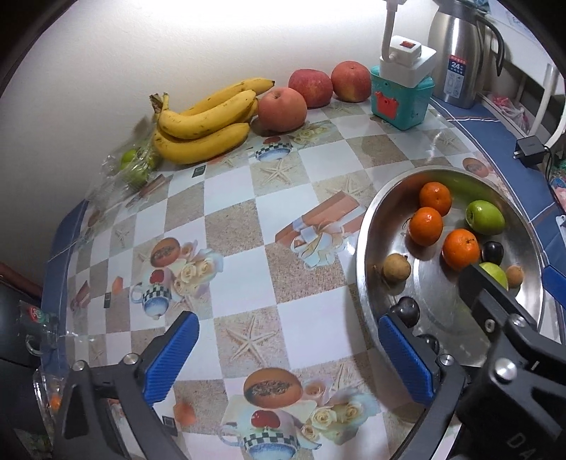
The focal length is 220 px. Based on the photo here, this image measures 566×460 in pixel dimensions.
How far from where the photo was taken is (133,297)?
0.749ft

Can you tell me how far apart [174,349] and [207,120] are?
295mm

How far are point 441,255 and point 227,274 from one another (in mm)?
220

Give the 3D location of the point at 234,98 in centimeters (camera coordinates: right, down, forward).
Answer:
(-7.5, -21.7, 25.3)

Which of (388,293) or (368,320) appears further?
(388,293)

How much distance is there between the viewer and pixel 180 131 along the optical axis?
26.2cm

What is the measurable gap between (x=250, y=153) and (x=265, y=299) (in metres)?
0.202

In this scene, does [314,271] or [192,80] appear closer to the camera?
[314,271]

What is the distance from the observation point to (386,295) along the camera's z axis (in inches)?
6.65

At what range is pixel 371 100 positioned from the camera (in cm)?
25.8

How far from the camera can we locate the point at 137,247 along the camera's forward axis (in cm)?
26.0

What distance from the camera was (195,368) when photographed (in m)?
0.179

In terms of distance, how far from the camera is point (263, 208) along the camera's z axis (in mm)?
236

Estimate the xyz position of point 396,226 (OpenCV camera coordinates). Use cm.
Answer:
(10.7, -2.2, 19.3)

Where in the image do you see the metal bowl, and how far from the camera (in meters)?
(364, 247), 0.165 meters

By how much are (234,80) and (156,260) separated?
1.116 ft

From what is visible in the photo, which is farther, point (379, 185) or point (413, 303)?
point (379, 185)

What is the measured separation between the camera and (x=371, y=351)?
6.27 inches
